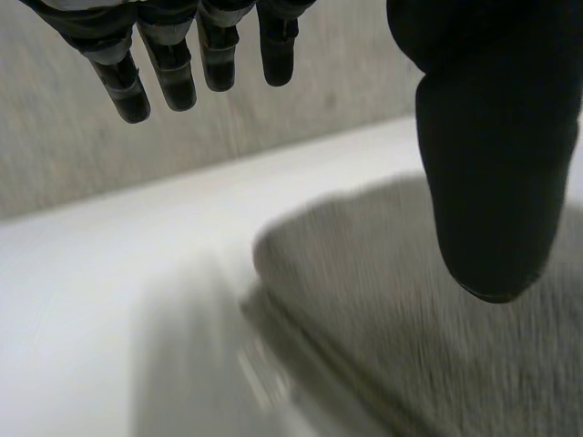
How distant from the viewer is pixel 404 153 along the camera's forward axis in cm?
63.7

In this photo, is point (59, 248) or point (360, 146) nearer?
point (59, 248)

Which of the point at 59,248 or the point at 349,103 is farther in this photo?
the point at 349,103

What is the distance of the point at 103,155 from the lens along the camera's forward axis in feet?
1.94

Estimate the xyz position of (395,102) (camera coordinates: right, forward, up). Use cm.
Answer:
(22.5, 77.4, 25.9)

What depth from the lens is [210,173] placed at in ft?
2.09

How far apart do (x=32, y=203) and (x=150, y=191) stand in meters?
0.18

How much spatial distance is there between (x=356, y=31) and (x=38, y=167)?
1.999 feet

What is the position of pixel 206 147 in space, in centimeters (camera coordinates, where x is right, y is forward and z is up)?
(-15.6, 65.1, 13.6)

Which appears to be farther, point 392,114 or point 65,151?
point 392,114

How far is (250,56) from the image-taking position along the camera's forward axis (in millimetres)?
628

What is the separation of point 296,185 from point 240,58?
254mm

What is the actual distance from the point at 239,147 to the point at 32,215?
1.177 feet

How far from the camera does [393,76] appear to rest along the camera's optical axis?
75.1 cm

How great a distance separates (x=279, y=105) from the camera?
67.7 centimetres

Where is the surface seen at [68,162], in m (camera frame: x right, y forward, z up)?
(-0.361, 0.574, 0.096)

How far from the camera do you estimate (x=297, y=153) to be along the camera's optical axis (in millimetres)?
676

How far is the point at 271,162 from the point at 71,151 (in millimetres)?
328

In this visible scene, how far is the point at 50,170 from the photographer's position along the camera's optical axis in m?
0.57

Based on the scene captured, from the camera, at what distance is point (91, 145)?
578 mm

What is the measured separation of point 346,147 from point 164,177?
339mm
